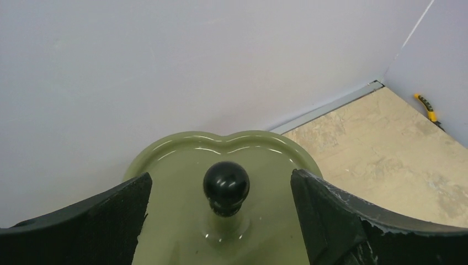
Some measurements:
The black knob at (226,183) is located 8 millimeters from the end effector's fingertips.
